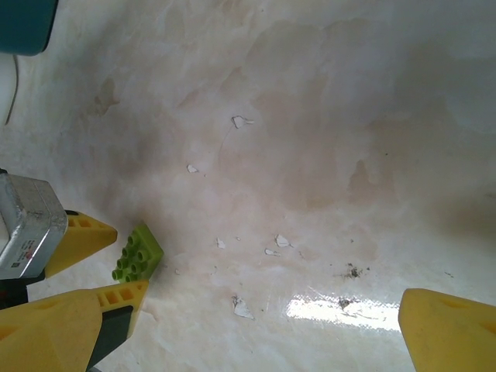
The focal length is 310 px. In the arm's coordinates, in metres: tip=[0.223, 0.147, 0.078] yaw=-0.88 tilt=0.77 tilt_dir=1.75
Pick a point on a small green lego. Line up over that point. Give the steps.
Small green lego: pixel (138, 261)
Where the gripper would land: (342, 251)
Error right in the image ≈ -0.160 m
Error up in the image ≈ -0.036 m
Image right, in the arm's axes = (cos(yaw), sin(yaw)) = (cos(-0.88), sin(-0.88)) = (0.637, -0.771)
Image up, in the arm's axes = (-sin(yaw), cos(yaw)) = (0.771, 0.637)
Move = error right × image right + error up × image up = -0.160 × (0.637, -0.771) + (-0.036) × (0.771, 0.637) = (-0.130, 0.100) m
Goal = tip + move = (0.223, 0.147) + (-0.130, 0.100) = (0.093, 0.247) m
Distance to move = √((-0.130)² + 0.100²) = 0.164 m
Lined up before moving (within 0.02 m)? 0.164 ≥ 0.02, so no
